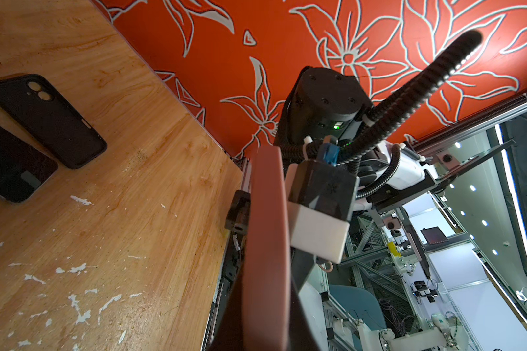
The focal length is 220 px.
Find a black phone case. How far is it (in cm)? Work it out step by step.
Location: (53, 121)
Endpoints: (31, 134), (64, 98)
Span in pixels = √((64 - 31)² + (134 - 98)²) = 49 px
Physical span ≈ 7.9 cm
Depth = focal length × physical span / span in pixels = 220 × 7.9 / 49 = 35.5 cm
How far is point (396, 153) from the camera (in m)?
0.31
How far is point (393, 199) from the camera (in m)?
0.42
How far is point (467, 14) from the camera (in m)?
0.55
